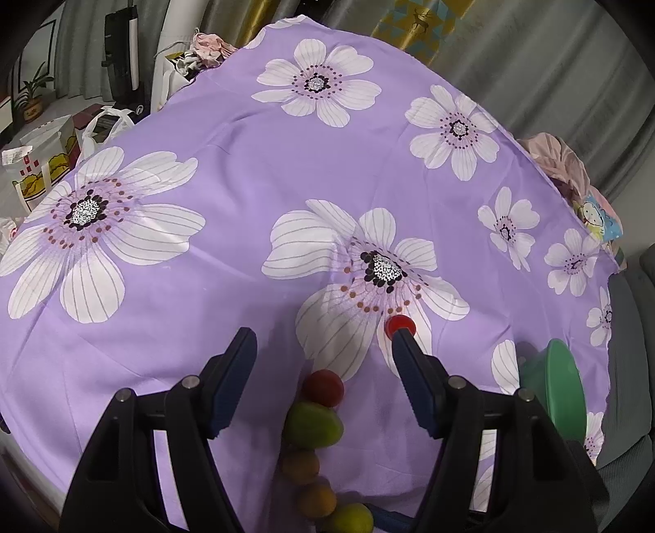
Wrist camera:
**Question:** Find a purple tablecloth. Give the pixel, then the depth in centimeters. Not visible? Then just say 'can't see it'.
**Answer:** (229, 156), 26.2 cm

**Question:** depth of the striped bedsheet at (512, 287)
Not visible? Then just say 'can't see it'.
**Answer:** can't see it

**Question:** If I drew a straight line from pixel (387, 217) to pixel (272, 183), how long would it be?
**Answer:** about 15.6 cm

